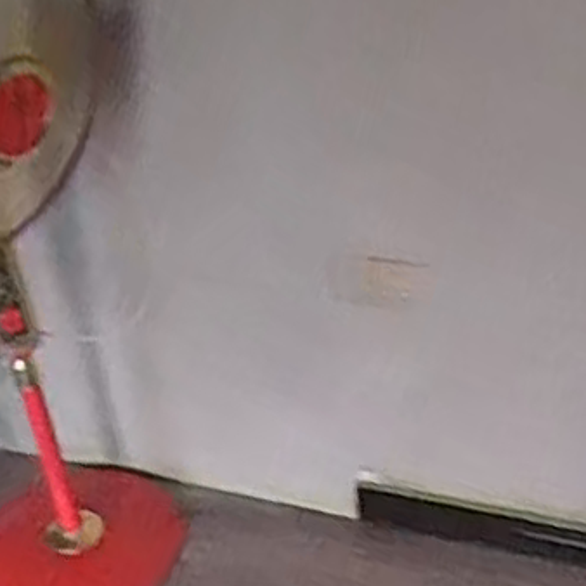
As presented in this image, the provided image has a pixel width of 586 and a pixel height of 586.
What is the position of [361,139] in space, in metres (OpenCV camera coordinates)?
(0.096, -0.215, 1.511)

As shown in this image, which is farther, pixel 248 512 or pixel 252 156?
pixel 248 512

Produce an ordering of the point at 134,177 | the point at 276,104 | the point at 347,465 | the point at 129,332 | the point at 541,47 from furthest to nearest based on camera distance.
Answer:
1. the point at 347,465
2. the point at 129,332
3. the point at 134,177
4. the point at 276,104
5. the point at 541,47

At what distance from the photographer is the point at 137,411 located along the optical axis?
1.966 m

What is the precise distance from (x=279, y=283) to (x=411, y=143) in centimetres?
40.5

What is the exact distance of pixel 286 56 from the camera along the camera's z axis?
4.649ft

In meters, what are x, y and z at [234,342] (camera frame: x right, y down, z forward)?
(-0.104, 0.088, 1.881)

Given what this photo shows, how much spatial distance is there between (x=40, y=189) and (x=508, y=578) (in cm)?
105.7

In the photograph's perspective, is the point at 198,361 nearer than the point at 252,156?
No

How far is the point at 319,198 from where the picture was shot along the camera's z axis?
1.626 metres

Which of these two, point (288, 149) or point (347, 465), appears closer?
point (288, 149)

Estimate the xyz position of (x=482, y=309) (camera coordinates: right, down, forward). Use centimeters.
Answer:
(31.3, 2.8, 175.1)

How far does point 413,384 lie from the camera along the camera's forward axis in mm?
1917

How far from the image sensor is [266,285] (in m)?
1.790

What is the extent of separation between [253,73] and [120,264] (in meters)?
0.462

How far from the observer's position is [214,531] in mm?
2013

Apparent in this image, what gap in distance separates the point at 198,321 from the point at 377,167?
48.1 centimetres

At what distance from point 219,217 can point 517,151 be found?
0.509m

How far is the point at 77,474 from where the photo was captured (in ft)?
6.666

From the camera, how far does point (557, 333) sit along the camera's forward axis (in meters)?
1.728

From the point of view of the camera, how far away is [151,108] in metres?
1.575

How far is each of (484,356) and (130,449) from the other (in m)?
0.704

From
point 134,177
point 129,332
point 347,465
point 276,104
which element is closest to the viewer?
point 276,104
